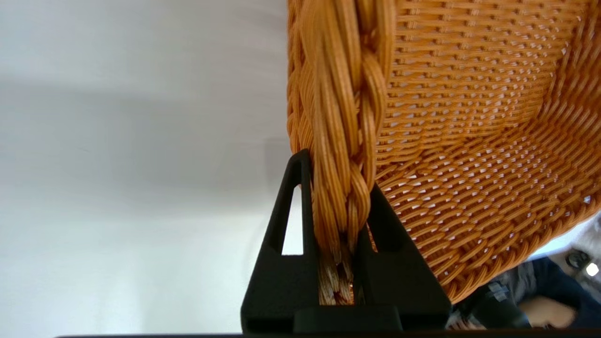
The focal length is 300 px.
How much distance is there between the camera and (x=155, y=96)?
0.18m

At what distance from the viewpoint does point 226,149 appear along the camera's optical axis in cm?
21.4

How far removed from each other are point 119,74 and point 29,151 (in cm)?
6.4

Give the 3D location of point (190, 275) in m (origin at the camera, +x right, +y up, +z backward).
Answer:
(-0.098, -0.088, -0.257)

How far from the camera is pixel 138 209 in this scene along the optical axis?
207mm

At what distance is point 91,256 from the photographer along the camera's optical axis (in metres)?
0.21

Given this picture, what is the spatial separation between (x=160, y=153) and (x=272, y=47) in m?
0.10

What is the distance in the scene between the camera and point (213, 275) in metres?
0.27

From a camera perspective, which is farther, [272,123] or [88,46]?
[272,123]

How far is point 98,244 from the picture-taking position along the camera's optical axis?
206 mm

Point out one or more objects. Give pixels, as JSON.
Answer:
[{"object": "basket", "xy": [470, 118]}]

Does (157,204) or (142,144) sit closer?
(142,144)

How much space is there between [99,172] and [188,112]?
2.55 inches

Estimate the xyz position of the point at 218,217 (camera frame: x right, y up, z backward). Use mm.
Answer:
(-69, -35, -240)

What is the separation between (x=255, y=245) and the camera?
274mm

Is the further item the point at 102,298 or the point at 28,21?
the point at 102,298

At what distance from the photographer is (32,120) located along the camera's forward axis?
0.16 meters

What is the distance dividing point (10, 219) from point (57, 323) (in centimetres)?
9.7
